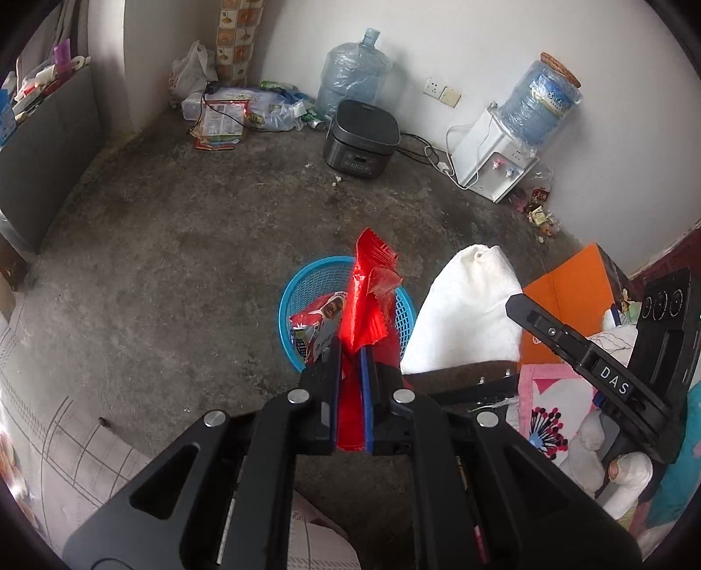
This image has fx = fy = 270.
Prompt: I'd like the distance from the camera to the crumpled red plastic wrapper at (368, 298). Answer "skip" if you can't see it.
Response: The distance from the camera to the crumpled red plastic wrapper at (368, 298) is 117 millimeters.

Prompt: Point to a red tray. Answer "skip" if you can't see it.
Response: skip

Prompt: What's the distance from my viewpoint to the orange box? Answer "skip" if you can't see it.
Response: The camera sees the orange box at a depth of 670 millimeters.

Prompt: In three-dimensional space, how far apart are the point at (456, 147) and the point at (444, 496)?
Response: The point at (444, 496) lies at a distance from the point at (456, 147) of about 1504 millimeters.

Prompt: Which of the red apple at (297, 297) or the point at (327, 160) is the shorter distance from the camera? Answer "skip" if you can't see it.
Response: skip

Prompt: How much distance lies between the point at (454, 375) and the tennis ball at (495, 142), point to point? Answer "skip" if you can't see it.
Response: skip

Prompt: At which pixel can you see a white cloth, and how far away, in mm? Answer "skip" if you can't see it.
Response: (465, 311), 186 millimeters

